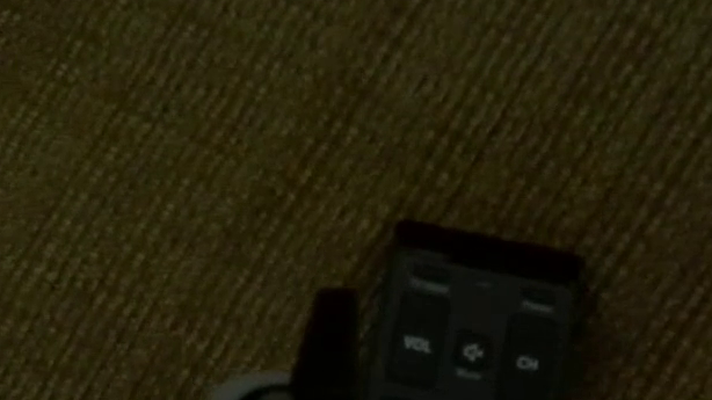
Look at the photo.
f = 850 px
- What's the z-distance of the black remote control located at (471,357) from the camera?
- around 18.5 centimetres
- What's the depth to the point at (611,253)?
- around 19.4 centimetres
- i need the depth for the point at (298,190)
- around 20.9 centimetres
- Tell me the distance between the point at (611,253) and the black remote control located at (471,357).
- around 4.2 centimetres
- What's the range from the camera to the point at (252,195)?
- around 21.0 centimetres
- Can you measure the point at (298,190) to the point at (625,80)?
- around 8.3 centimetres
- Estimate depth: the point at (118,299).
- around 21.3 centimetres
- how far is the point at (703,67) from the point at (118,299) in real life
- around 15.1 centimetres
